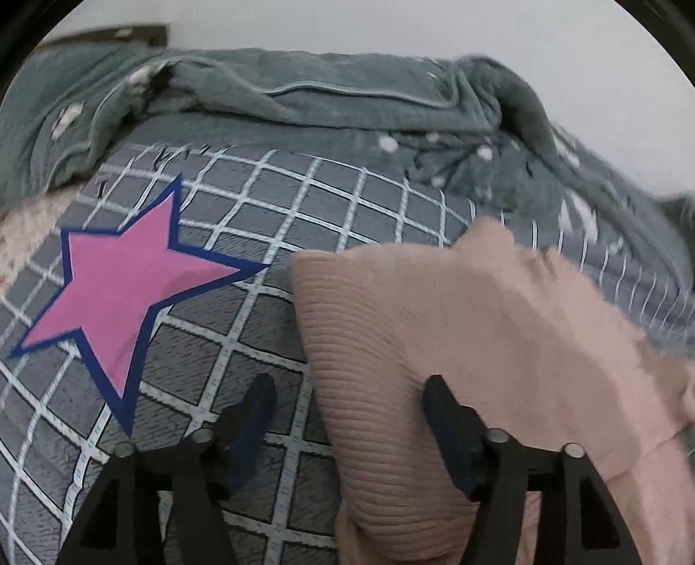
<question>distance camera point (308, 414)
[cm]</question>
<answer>Somewhere near 11.0 cm.</answer>
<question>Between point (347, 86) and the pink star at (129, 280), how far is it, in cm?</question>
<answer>Just about 28.2 cm.</answer>
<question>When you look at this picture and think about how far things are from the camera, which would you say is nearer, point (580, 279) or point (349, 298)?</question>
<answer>Point (349, 298) is closer to the camera.</answer>
